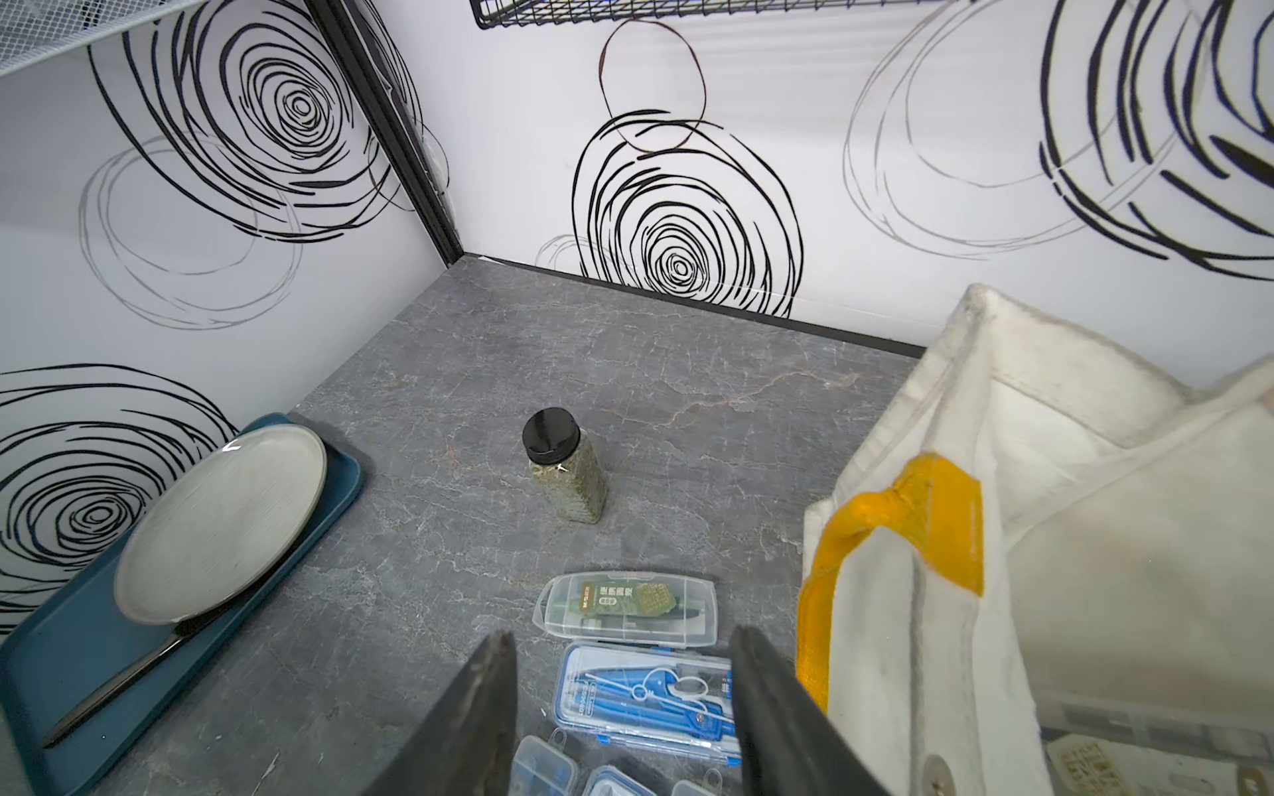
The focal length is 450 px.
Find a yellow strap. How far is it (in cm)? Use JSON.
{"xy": [931, 504], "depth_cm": 14.8}
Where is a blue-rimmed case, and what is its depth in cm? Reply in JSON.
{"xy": [643, 698], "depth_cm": 29.7}
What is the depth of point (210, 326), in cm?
54.1
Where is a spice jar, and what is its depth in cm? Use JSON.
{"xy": [568, 473], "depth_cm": 34.0}
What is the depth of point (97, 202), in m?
0.445
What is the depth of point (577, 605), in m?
0.339
